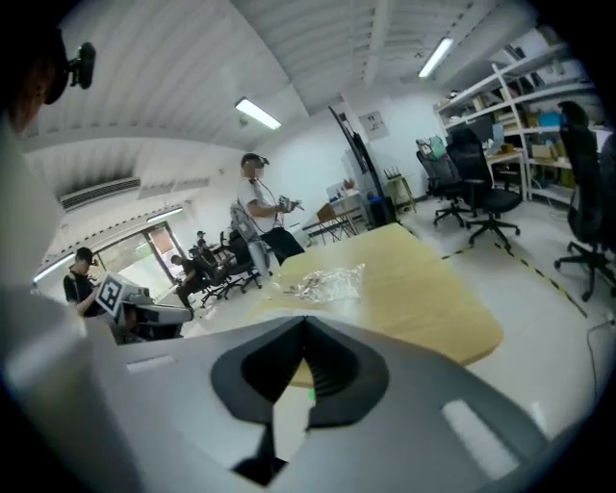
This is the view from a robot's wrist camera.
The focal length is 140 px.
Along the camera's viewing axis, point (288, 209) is 4.4 feet out.
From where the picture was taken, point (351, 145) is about 3.8 feet away.
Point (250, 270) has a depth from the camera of 8.4 feet.
